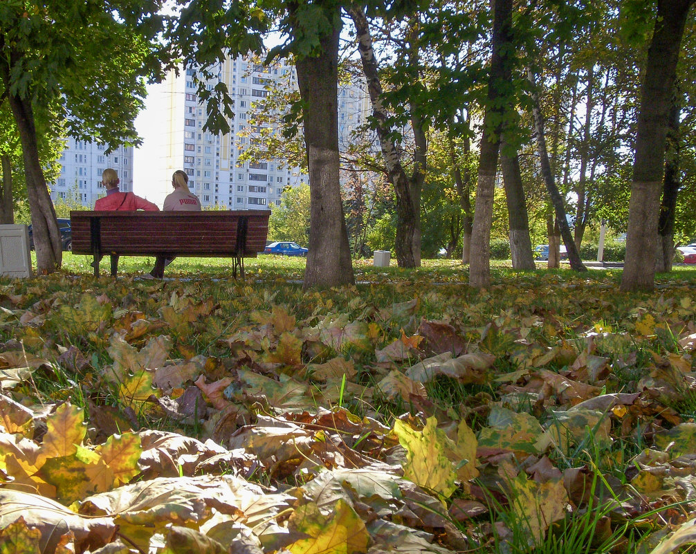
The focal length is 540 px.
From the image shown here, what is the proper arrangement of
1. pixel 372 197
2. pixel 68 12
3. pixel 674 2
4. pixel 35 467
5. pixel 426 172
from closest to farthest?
1. pixel 35 467
2. pixel 674 2
3. pixel 68 12
4. pixel 426 172
5. pixel 372 197

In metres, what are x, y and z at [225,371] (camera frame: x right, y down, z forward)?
(-0.47, 0.36, 2.07)

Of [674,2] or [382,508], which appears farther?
[674,2]

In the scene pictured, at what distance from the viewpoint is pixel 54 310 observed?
3.30m

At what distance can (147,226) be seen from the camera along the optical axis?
7.75 meters

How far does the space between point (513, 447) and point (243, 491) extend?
0.69m

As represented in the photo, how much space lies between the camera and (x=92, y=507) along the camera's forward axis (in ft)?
2.98

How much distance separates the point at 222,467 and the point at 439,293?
14.9ft

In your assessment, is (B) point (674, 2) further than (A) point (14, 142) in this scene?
No

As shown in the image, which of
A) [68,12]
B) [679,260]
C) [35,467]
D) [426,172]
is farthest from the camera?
[679,260]

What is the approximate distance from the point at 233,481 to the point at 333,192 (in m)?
5.13

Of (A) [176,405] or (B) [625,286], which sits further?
(B) [625,286]

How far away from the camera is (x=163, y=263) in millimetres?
8414

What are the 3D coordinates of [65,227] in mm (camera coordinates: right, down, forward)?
(-17646, -3110, 33938)

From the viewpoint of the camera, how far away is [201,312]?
3375mm

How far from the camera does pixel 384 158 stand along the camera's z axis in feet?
57.2

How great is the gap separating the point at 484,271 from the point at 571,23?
121 inches

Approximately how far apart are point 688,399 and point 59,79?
901cm

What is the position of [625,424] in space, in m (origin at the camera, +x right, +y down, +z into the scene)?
(0.82, 0.43, 1.60)

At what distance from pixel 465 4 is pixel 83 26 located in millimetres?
9722

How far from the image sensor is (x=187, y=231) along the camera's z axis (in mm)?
7742

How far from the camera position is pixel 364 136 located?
66.8 ft

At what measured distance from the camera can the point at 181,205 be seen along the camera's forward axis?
28.8 feet
